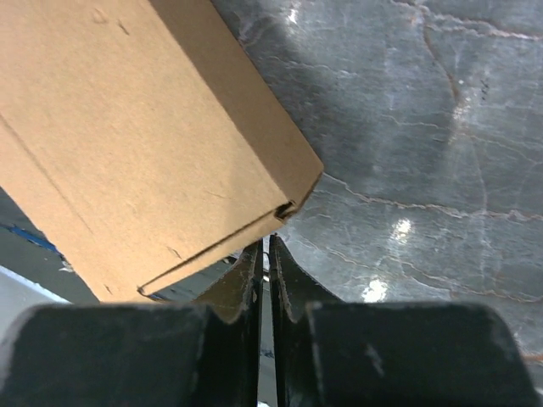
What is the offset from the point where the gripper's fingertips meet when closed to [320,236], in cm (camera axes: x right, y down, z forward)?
(2.8, -0.2, 1.8)

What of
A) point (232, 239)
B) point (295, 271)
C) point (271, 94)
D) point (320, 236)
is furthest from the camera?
point (320, 236)

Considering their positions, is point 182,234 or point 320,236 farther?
point 320,236

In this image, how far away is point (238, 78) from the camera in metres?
0.12

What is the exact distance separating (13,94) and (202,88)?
0.09m

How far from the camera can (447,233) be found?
0.14 meters

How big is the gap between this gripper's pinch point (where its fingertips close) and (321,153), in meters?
0.05

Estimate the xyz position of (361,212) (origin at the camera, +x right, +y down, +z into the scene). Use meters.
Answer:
(0.042, 0.004, 0.154)

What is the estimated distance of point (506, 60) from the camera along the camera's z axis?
0.11 m

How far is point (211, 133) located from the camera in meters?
0.11

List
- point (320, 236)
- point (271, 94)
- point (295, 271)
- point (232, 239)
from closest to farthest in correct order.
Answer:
point (295, 271)
point (232, 239)
point (271, 94)
point (320, 236)

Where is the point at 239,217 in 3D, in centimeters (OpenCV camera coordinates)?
(-1.1, 0.5, 11.7)

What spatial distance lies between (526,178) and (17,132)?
20.4 centimetres

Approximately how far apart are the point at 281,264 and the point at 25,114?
119mm

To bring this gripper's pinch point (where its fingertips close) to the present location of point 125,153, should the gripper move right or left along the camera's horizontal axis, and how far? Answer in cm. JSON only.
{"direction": "left", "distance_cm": 5.2}

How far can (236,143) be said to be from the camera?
0.349 ft

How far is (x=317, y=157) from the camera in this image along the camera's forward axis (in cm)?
15.0

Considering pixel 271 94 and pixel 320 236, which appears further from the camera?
pixel 320 236

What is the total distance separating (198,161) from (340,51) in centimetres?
7.0

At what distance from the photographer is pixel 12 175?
0.492 ft

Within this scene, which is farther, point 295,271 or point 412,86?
point 412,86

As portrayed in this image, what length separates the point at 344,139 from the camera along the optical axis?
0.14 metres

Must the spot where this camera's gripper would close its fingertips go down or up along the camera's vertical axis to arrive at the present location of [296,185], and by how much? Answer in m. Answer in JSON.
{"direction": "up", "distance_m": 0.025}

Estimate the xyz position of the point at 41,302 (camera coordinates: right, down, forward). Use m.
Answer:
(-0.219, 0.094, 0.314)

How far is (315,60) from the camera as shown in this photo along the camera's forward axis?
0.13m

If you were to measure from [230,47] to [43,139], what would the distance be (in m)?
0.09

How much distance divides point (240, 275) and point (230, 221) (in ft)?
0.09
